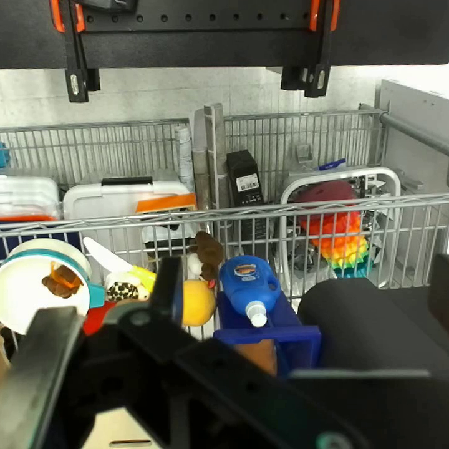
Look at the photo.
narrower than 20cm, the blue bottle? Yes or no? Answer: yes
